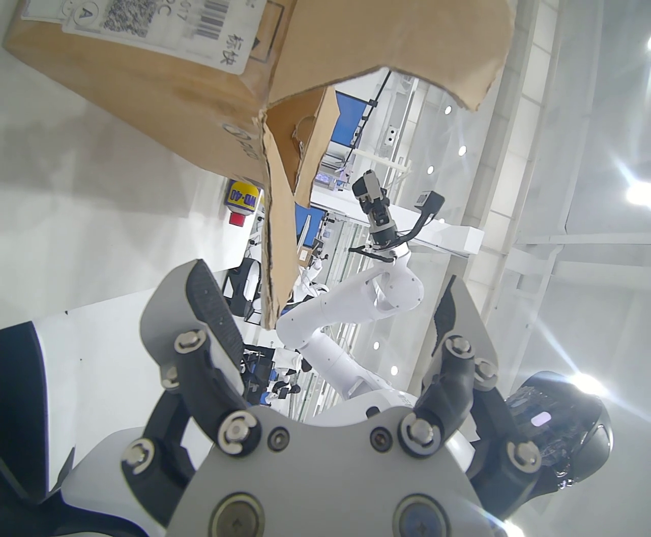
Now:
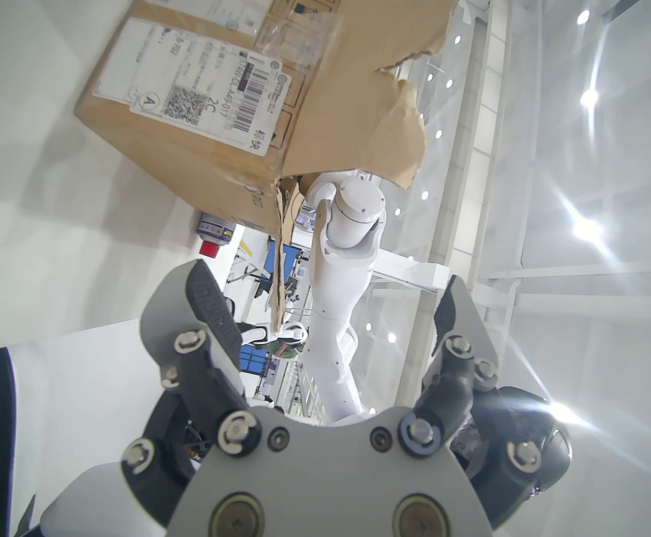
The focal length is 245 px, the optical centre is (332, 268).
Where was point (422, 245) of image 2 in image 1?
[456, 207]
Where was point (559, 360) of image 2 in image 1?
[593, 333]
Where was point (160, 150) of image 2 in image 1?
[111, 82]
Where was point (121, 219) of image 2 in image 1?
[98, 180]
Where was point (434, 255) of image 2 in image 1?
[468, 217]
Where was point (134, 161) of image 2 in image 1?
[101, 107]
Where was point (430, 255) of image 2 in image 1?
[463, 217]
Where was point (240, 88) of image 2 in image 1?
out of view
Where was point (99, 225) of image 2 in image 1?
[68, 188]
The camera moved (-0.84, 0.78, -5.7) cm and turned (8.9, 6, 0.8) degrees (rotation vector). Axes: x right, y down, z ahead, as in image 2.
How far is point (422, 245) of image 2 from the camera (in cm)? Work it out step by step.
In image 1: (456, 207)
Lens distortion: small
Without the rotation = (456, 207) rotated by (-8.9, -6, -0.8) degrees = (422, 247)
Disparity in y = 247 - 245 = 2 px, too small to triangulate
Depth ≈ 595.1 cm
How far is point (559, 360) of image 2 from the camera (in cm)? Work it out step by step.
In image 1: (593, 333)
Lens distortion: too large to triangulate
Depth ≈ 365.3 cm
